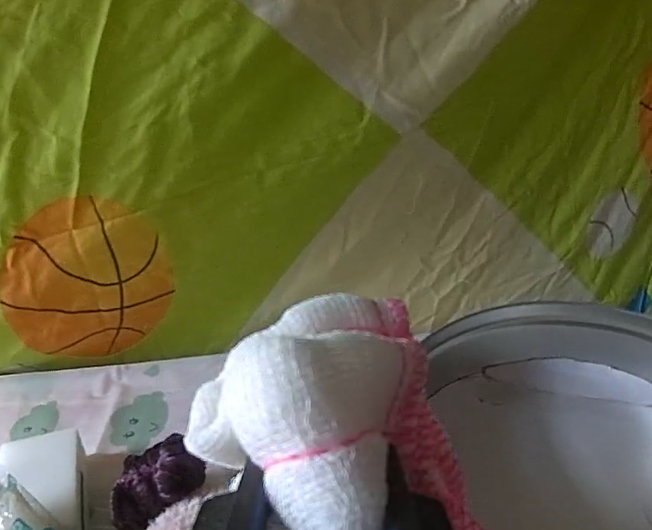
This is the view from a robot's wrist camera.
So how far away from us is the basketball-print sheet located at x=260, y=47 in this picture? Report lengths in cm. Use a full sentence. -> Along the camera's viewing axis, the basketball-print sheet located at x=260, y=47 is 27.6 cm out.
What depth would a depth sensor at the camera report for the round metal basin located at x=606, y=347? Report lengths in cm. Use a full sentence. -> The estimated depth of the round metal basin located at x=606, y=347 from the camera is 30.8 cm.
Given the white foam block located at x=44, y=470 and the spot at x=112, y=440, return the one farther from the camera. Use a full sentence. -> Comparing the white foam block located at x=44, y=470 with the spot at x=112, y=440, the object at greater depth is the spot at x=112, y=440.
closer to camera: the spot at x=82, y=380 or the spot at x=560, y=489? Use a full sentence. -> When the spot at x=82, y=380 and the spot at x=560, y=489 are compared by distance to the camera, the closer is the spot at x=560, y=489.
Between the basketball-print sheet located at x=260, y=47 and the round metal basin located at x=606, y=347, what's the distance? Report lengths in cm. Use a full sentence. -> The actual distance between the basketball-print sheet located at x=260, y=47 and the round metal basin located at x=606, y=347 is close to 32.2 cm.
